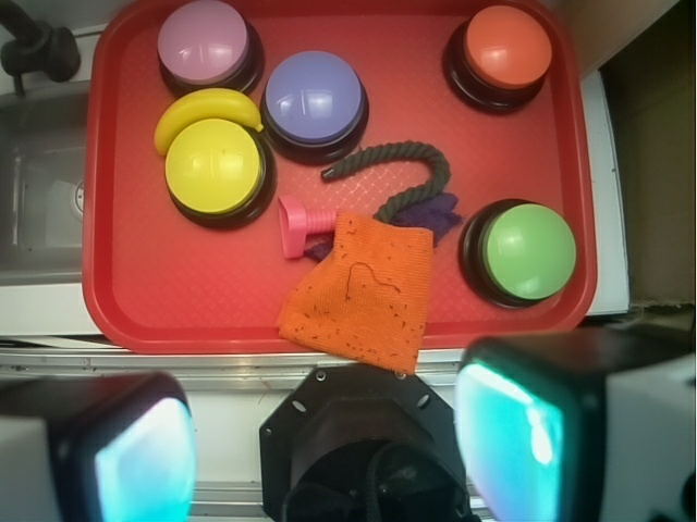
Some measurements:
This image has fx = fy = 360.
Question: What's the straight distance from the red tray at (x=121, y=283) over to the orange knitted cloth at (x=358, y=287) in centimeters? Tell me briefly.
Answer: approx 18.4cm

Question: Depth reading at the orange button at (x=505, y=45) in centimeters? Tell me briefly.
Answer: Roughly 25.1cm.

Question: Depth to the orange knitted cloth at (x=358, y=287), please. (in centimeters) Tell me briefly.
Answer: Looks like 24.1cm.

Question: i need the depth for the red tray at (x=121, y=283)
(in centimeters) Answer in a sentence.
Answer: It's roughly 27.3cm from the lens.

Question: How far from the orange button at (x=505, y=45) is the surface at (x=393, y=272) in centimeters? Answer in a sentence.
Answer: The distance is about 18.8cm.

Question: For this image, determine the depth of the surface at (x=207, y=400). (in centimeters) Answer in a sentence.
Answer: The camera is 27.0cm from the surface at (x=207, y=400).

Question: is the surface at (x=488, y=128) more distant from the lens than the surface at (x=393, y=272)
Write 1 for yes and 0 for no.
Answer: 1

